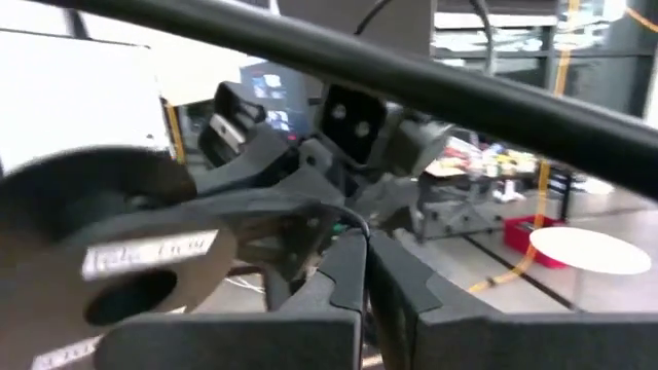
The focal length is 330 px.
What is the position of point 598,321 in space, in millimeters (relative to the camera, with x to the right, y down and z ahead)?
(28, 14, 35)

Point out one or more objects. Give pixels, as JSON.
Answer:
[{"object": "spool", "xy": [135, 258]}, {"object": "cord", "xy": [358, 220]}]

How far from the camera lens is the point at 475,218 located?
336.6 cm

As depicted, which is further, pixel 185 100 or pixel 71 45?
pixel 185 100

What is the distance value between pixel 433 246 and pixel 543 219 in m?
0.977

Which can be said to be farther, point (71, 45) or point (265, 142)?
point (71, 45)

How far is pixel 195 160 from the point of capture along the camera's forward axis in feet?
10.583

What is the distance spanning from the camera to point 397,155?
0.185m

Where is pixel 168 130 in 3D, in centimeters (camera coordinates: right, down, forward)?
(-143.6, -48.4, 284.0)

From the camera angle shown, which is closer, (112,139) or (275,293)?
(275,293)

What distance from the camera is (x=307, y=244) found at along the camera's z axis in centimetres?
17.2

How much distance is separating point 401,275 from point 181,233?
92 mm

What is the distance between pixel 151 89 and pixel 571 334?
3.157m

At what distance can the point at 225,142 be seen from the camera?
22.7 cm

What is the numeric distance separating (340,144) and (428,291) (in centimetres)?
13.9

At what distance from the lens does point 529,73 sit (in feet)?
12.428

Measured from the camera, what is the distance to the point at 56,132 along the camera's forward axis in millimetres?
2164

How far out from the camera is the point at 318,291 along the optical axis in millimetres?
66
